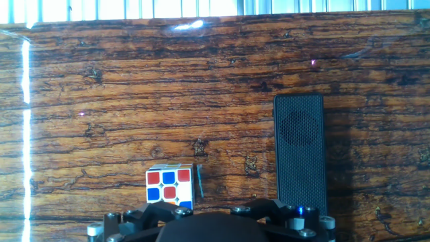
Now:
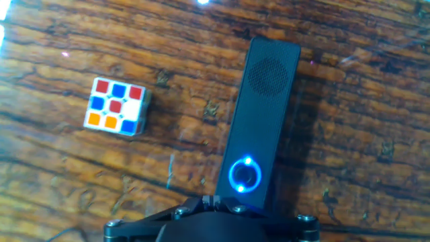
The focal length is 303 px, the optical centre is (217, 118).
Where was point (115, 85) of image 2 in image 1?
[164, 173]
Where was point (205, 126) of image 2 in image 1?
[249, 180]
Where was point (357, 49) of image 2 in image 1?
[371, 72]
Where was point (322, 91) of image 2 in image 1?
[349, 119]
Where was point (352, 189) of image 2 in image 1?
[401, 201]
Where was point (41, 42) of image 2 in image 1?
[82, 146]
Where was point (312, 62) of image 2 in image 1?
[331, 95]
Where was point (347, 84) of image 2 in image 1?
[371, 106]
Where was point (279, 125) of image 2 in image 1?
[322, 170]
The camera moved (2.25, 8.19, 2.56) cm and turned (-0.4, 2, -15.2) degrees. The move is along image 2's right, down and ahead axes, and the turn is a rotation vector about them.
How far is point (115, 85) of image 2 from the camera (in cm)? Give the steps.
In image 1: (164, 173)
Lens distortion: small
With the camera's turn undone = (164, 173) rotated by (0.4, -2, 15.2) degrees = (141, 154)
Disparity in y = 154 - 85 = 69 px
Pixels from centre = 154 - 118 = 36 px
Depth = (focal length * move down - pixels from centre * move ahead) / disparity = (303 * 8.19 - 36 * 2.56) / 69 = (2481.57 - 92.16) / 69 = 2389.41 / 69 = 34.6 cm
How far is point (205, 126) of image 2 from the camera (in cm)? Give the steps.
In image 1: (249, 180)
Lens distortion: small
With the camera's turn undone = (249, 180) rotated by (0.4, -2, 15.2) degrees = (221, 182)
Disparity in y = 182 - 126 = 56 px
Pixels from centre = 182 - 118 = 64 px
Depth = (focal length * move down - pixels from centre * move ahead) / disparity = (303 * 8.19 - 64 * 2.56) / 56 = (2481.57 - 163.84) / 56 = 2317.73 / 56 = 41.4 cm
